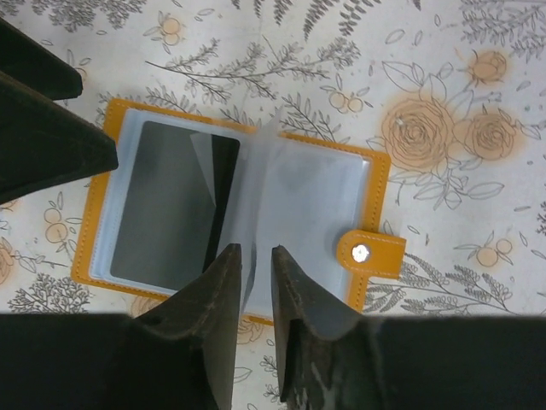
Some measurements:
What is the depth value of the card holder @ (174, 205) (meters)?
Approximately 0.193 metres.
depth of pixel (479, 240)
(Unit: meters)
Roughly 0.206 metres.
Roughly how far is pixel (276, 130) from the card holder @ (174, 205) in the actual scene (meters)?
roughly 0.070 metres
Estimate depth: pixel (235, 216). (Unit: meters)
Looks like 0.194 metres.
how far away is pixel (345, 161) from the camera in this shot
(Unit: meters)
The depth is 0.197 metres.
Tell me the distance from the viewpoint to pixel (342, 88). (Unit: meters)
About 0.210 metres.
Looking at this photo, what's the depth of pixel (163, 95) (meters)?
The camera is 0.208 metres from pixel (163, 95).
